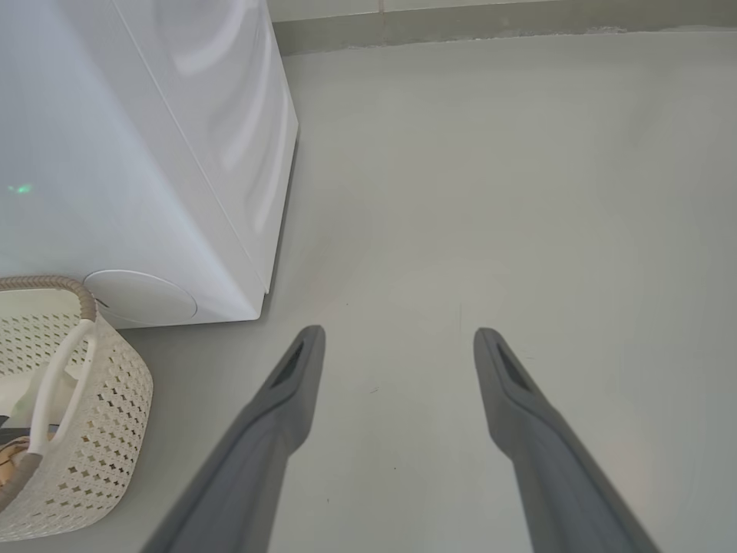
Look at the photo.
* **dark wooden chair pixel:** Dark wooden chair not visible
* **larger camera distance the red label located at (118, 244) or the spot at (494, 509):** No red label in view
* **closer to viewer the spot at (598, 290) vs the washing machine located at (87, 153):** The washing machine located at (87, 153)
